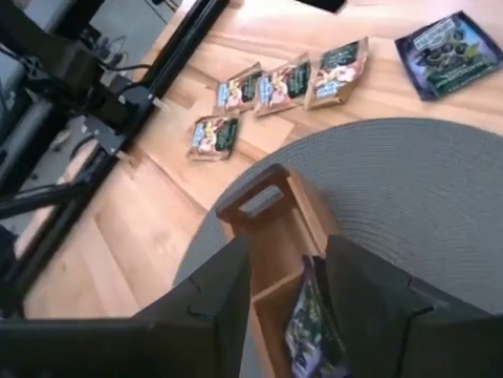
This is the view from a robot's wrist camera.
the dark sachet located at [308, 321] forward offset from the gripper tips along the gripper's pointing direction	68 mm
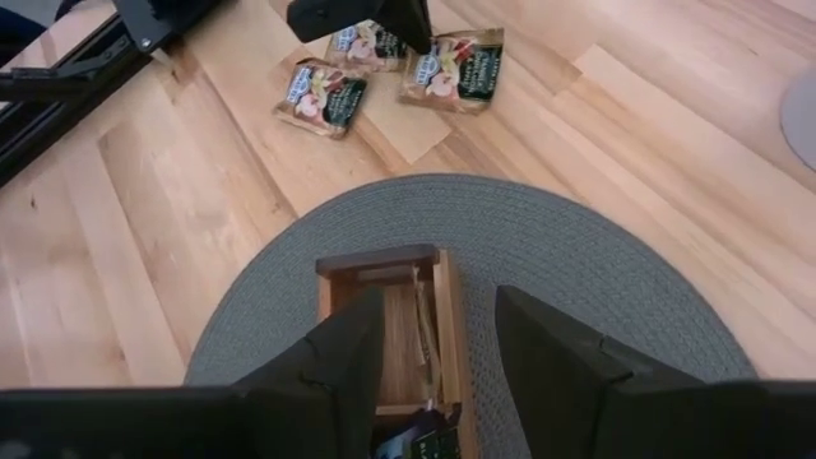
the tray located at [383, 276] forward offset from the gripper tips along the gripper's pointing direction	123 mm
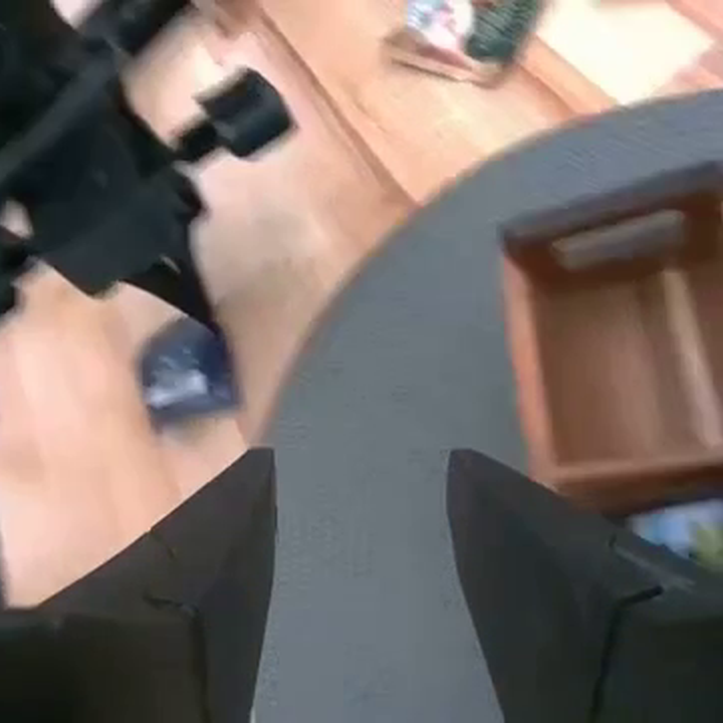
the navy packet forward offset from the gripper tips along the gripper's pointing direction	231 mm
